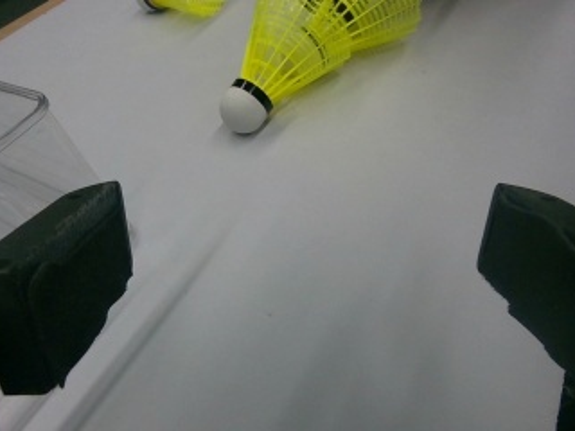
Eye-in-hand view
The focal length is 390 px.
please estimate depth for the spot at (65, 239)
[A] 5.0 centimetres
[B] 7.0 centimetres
[B]
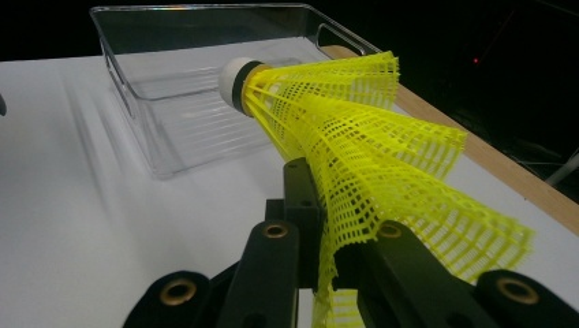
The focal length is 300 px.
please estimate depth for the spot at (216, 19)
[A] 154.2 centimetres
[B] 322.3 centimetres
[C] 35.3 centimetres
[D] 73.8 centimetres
[C]
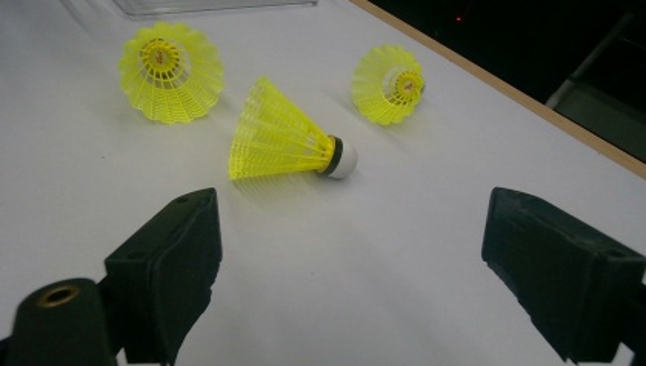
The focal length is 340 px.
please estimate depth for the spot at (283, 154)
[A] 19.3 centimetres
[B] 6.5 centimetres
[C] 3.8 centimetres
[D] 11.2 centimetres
[A]
